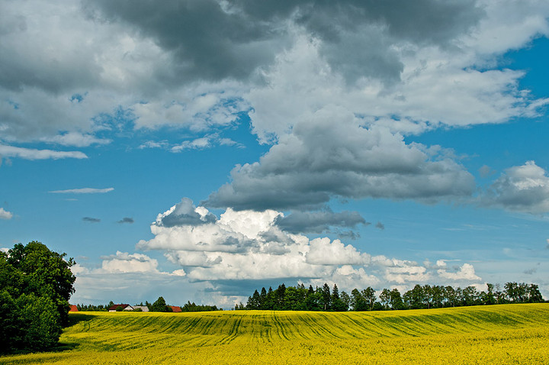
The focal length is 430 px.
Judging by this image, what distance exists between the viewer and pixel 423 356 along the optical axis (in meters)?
46.5

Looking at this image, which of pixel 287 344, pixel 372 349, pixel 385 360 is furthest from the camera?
pixel 287 344

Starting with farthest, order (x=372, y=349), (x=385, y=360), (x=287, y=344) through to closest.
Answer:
(x=287, y=344)
(x=372, y=349)
(x=385, y=360)

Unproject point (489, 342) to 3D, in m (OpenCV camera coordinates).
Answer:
(28.14, 20.94, 56.09)

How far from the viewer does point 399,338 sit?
6956 cm

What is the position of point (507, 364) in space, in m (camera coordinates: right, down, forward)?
(21.54, 16.81, 39.56)

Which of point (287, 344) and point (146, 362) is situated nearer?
point (146, 362)

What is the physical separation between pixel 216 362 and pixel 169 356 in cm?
886

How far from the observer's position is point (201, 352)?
56562mm

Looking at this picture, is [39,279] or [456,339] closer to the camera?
[456,339]

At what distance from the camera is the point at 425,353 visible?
160 feet

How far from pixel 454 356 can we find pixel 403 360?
17.9ft

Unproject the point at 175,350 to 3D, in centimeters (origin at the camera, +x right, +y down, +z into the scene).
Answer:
(-1366, 2325, 5919)

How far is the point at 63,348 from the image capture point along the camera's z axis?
66.0m

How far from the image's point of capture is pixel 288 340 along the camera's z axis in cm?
7750

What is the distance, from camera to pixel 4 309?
59000 millimetres

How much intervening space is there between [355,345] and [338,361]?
51.1 ft

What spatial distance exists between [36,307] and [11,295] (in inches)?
171

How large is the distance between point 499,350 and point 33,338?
6137cm

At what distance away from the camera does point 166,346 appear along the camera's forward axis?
67438mm

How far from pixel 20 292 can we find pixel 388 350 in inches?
2355

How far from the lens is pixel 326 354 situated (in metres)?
51.8
